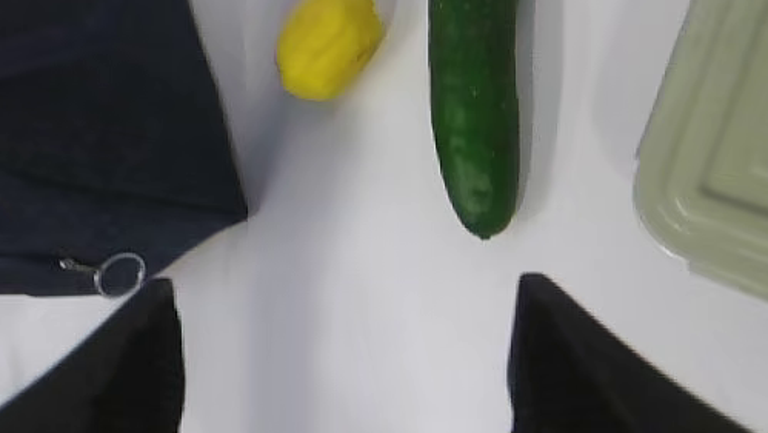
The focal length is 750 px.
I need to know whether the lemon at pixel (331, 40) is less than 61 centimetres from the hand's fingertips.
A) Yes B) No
A
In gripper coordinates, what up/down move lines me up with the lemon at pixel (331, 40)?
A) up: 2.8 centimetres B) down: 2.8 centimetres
B
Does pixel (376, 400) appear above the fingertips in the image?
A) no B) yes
A
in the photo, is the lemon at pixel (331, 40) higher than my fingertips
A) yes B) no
A
